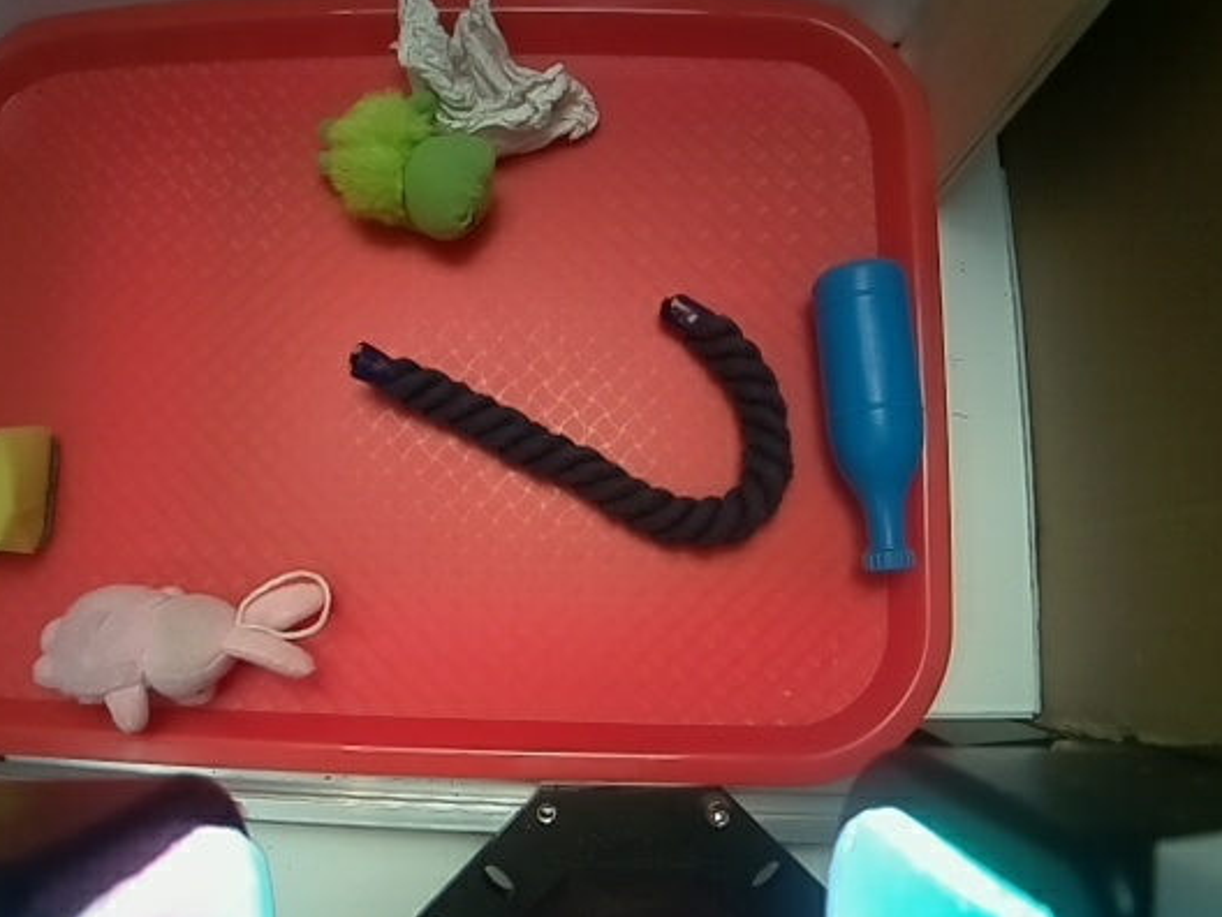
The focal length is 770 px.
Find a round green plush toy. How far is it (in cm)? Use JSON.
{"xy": [408, 167], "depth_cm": 27.5}
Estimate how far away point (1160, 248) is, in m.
0.222
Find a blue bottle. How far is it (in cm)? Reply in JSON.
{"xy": [866, 397], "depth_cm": 26.8}
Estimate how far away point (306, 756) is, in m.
0.276
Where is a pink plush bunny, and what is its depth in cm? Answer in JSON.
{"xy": [167, 637], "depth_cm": 26.3}
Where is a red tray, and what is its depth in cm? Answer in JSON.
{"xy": [514, 677], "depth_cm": 28.7}
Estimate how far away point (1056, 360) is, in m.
0.276
